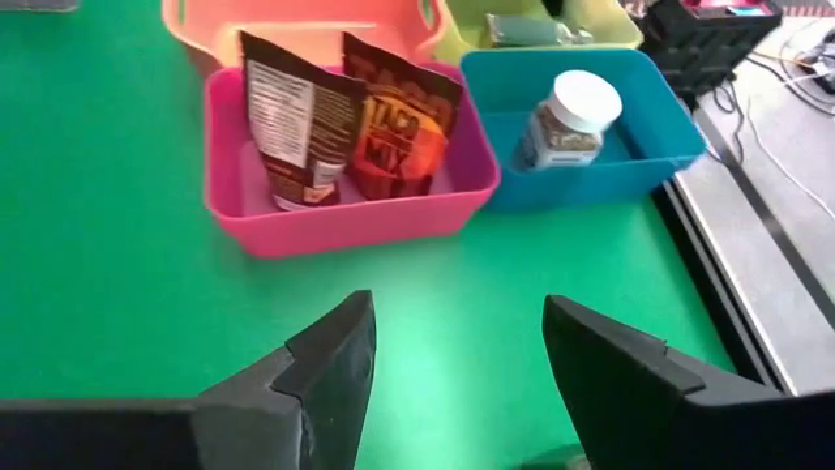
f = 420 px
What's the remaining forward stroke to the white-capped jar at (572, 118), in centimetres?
around 18.4 centimetres
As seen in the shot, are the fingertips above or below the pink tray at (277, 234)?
below
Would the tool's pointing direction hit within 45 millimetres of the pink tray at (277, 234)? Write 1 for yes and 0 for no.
0
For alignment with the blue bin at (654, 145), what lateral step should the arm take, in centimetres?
right: 19.7 centimetres
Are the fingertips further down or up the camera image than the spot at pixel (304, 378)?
up
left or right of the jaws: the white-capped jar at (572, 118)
right
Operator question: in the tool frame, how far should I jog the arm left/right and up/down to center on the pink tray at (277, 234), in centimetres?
left: 10.4 centimetres; down: 3.6 centimetres
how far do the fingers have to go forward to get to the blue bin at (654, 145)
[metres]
around 0.292 metres
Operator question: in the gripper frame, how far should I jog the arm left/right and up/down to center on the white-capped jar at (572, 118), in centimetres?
right: 8.3 centimetres; up: 3.3 centimetres
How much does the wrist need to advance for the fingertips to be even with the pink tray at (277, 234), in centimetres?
around 15.5 centimetres
